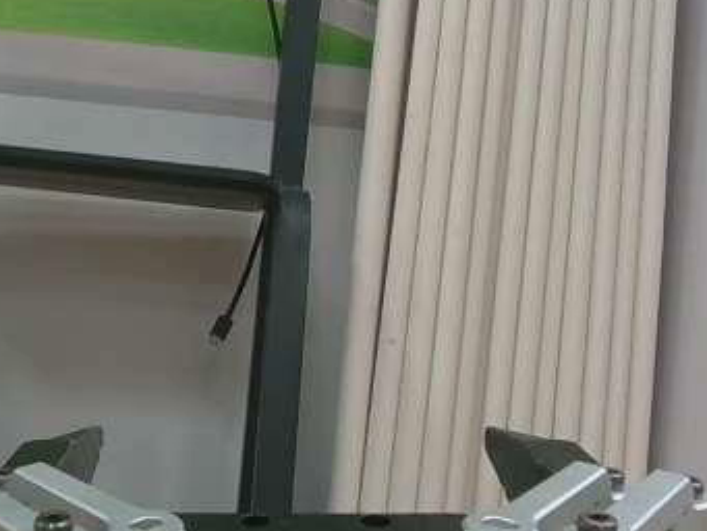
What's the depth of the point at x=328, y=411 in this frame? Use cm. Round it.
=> 111 cm.
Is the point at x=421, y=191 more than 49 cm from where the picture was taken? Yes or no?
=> Yes.
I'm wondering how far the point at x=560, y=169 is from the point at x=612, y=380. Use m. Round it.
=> 0.27 m.
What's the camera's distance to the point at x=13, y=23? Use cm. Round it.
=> 104 cm.
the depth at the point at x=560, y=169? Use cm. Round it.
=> 102 cm.
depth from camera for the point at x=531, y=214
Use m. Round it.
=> 1.02 m.
